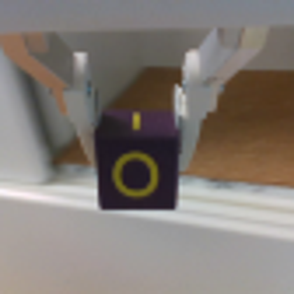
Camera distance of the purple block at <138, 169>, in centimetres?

17.2

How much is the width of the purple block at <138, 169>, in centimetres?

3.5

